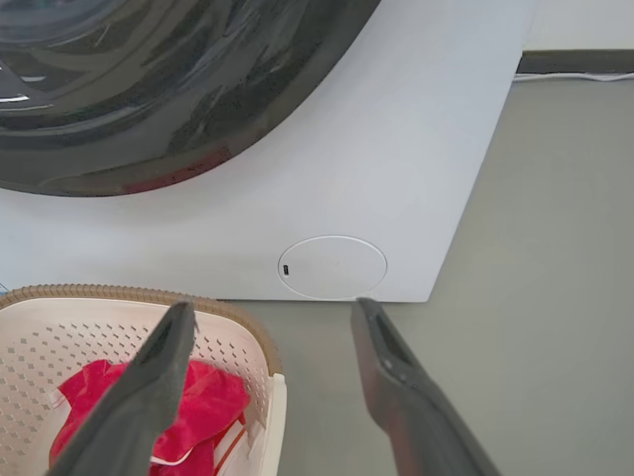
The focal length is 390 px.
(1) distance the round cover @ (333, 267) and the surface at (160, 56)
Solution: 254 millimeters
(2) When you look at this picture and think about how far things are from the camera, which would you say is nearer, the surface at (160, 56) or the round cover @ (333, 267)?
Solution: the surface at (160, 56)
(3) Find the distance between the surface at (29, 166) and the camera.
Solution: 263 millimeters
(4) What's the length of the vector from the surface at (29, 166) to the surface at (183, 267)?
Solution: 184 millimeters
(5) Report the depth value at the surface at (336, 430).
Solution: 383 millimeters
